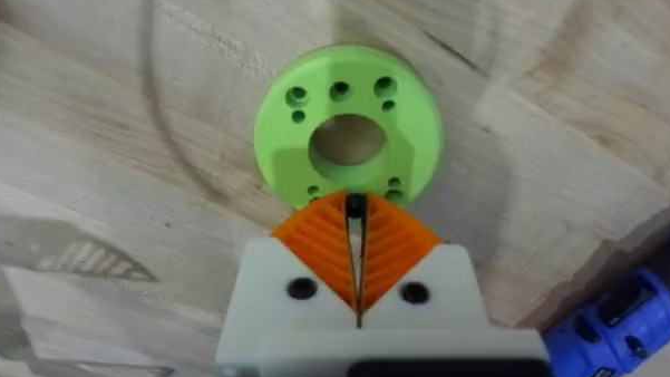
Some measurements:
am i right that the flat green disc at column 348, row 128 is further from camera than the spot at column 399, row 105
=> yes
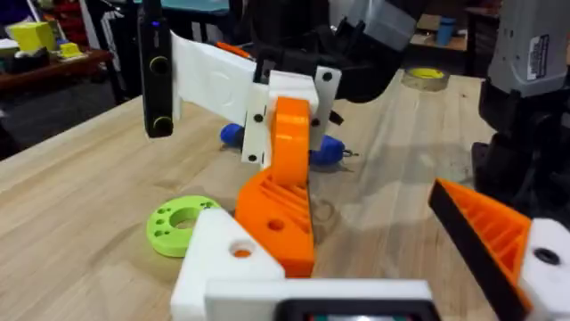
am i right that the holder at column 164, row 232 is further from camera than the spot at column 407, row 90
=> no
